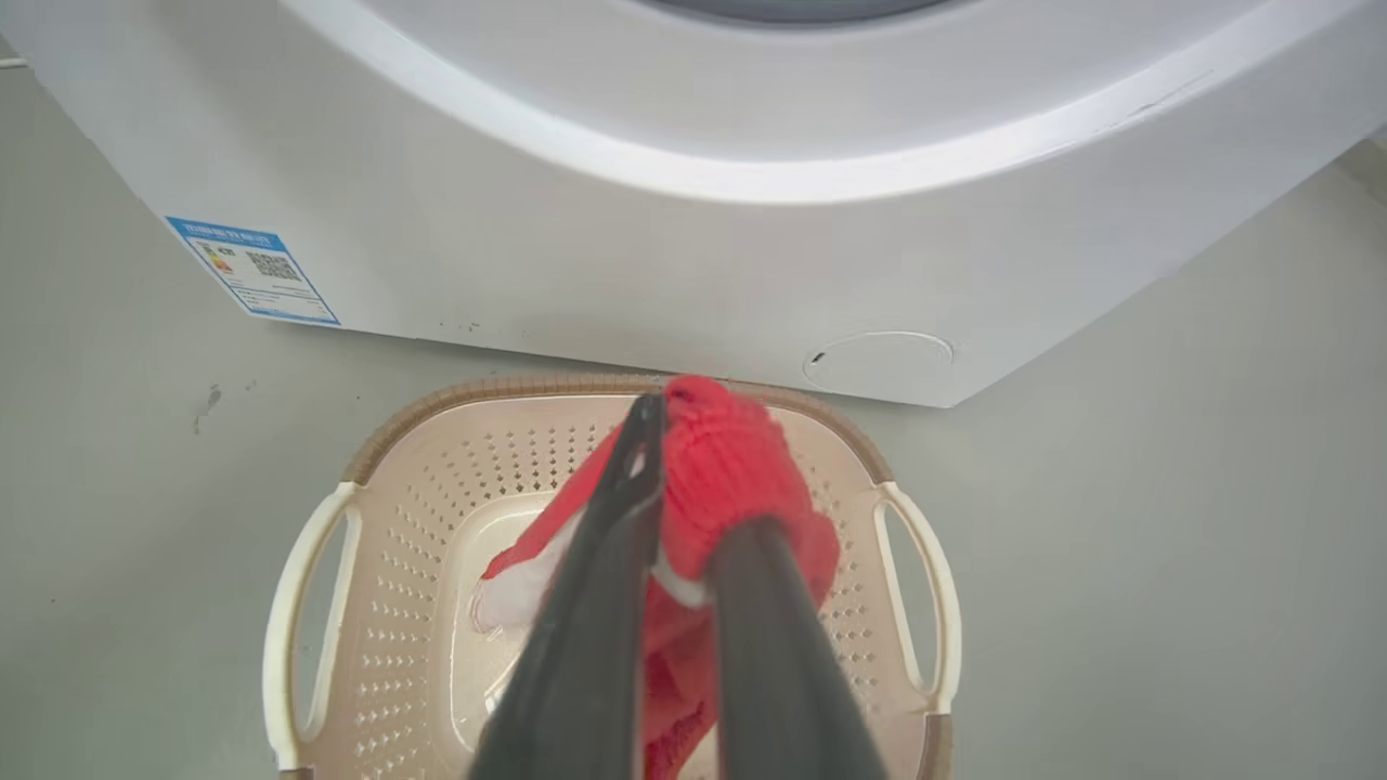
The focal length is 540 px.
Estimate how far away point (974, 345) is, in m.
0.392
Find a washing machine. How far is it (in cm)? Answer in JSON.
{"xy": [830, 196], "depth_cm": 27.6}
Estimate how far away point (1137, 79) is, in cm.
22.1
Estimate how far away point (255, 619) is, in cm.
35.4
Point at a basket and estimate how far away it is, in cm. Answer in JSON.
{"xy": [459, 469], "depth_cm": 34.0}
